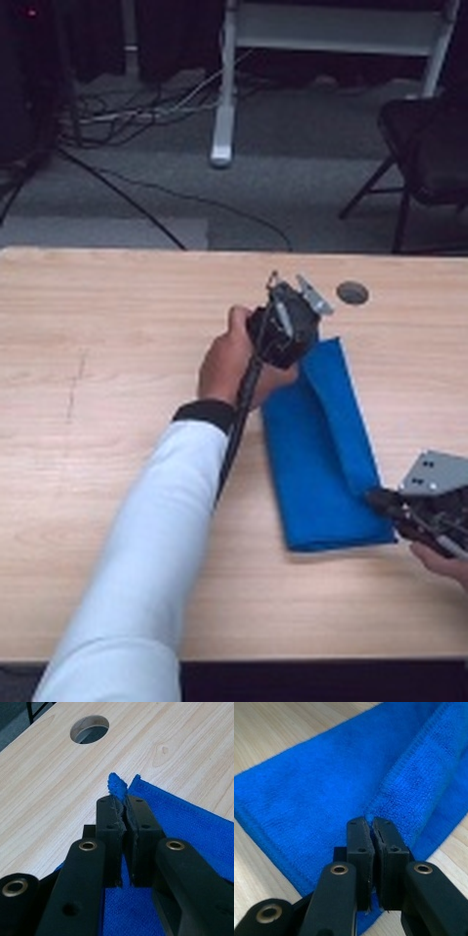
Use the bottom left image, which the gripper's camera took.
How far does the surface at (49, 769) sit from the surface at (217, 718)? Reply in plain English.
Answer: The surface at (49, 769) lies at a distance from the surface at (217, 718) of about 19 cm.
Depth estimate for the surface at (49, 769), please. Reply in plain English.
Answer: The distance from the camera to the surface at (49, 769) is 24 cm.
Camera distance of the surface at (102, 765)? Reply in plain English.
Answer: The surface at (102, 765) appears at a camera distance of 23 cm.
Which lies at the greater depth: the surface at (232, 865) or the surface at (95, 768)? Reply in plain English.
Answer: Comparing the surface at (232, 865) with the surface at (95, 768), the object at greater depth is the surface at (95, 768).
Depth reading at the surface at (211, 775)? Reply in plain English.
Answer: The z-distance from the camera to the surface at (211, 775) is 20 cm.
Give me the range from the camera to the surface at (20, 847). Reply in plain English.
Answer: In this image, the depth of the surface at (20, 847) is roughly 20 cm.
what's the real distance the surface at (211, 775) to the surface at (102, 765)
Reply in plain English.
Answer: distance from the surface at (211, 775) to the surface at (102, 765) is roughly 11 cm
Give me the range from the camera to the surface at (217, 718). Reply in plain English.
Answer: By my estimate, the surface at (217, 718) is 23 cm from the camera.
